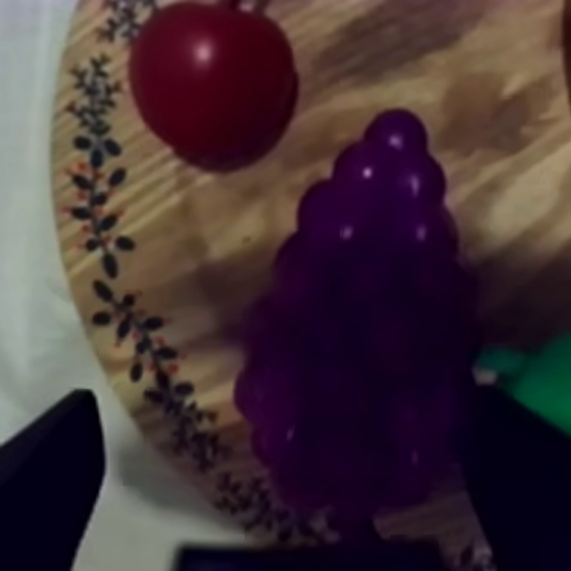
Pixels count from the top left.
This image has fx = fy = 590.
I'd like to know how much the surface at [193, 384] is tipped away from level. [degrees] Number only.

6

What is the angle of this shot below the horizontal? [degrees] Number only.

73

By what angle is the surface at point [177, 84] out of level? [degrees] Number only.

15

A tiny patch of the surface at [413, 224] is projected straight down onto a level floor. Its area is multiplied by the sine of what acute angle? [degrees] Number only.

58

